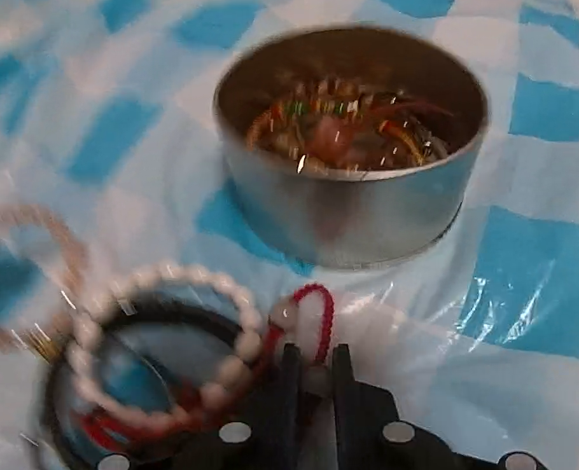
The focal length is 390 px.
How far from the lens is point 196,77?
0.203 meters

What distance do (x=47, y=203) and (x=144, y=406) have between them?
123 mm

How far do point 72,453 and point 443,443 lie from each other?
0.111 metres

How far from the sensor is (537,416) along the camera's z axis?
3.42 inches

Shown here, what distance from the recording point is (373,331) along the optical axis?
0.390ft

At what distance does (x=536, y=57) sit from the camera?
0.610 ft

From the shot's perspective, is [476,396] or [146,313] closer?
[476,396]

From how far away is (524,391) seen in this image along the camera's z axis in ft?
0.303

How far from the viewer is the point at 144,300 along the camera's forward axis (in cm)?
13.1

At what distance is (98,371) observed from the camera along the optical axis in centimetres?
12.2

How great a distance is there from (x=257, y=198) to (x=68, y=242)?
9.4cm

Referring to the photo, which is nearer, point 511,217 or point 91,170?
point 511,217

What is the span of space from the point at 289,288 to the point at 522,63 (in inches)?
7.48

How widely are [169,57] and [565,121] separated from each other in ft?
0.734

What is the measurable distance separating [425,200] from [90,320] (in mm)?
120

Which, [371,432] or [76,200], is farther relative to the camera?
[76,200]

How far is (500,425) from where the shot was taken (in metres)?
0.090

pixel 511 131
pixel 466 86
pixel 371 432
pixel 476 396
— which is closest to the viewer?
pixel 371 432

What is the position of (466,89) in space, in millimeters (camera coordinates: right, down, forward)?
(65, -56, 130)

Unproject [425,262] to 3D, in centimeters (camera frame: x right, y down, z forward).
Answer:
(4.7, 0.9, 13.1)

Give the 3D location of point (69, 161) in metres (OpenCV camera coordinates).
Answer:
(-0.122, -0.042, 0.190)

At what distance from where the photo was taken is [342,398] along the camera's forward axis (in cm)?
8.8

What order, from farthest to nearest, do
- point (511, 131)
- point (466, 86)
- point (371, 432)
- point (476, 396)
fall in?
1. point (511, 131)
2. point (466, 86)
3. point (476, 396)
4. point (371, 432)
